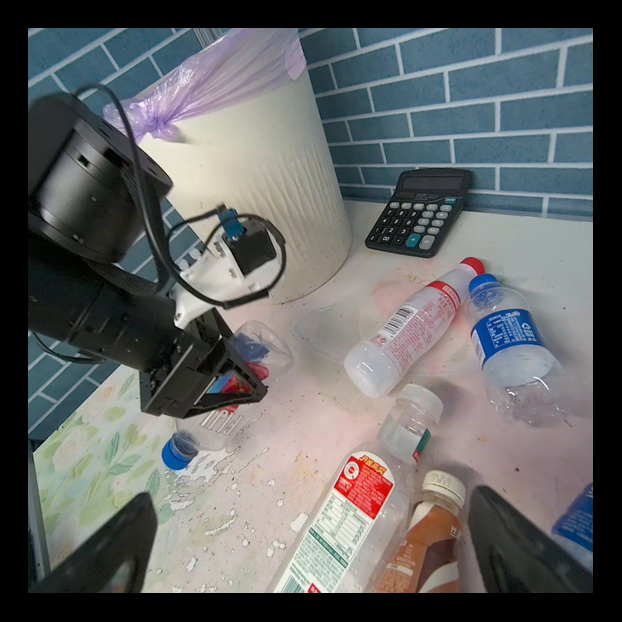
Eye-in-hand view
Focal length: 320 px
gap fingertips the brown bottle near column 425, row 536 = 0.19 m
